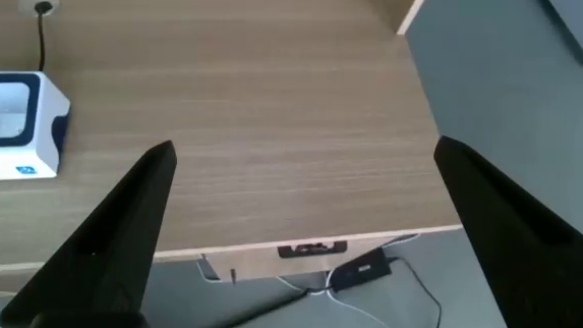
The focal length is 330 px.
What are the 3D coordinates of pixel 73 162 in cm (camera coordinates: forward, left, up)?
(37.1, 25.3, 0.2)

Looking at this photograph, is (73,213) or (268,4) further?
(268,4)

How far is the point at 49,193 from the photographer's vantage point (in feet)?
1.158

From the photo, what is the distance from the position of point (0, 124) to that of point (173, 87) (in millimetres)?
192

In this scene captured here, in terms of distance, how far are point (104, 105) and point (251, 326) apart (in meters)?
0.784

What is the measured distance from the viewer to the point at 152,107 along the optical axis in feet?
1.372

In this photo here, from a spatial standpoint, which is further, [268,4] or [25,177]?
[268,4]

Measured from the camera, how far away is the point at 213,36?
18.83 inches

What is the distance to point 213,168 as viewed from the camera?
1.314 feet

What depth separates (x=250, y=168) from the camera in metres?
0.410

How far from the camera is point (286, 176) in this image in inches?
16.30

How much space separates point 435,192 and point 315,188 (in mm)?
169

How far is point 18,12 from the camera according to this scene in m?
0.431

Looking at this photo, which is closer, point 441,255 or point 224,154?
point 224,154

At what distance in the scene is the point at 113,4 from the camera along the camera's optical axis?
0.465 m

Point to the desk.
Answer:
(258, 138)

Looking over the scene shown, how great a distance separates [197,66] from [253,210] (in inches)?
8.56

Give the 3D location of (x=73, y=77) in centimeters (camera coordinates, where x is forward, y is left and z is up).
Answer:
(41.1, 28.0, 11.1)
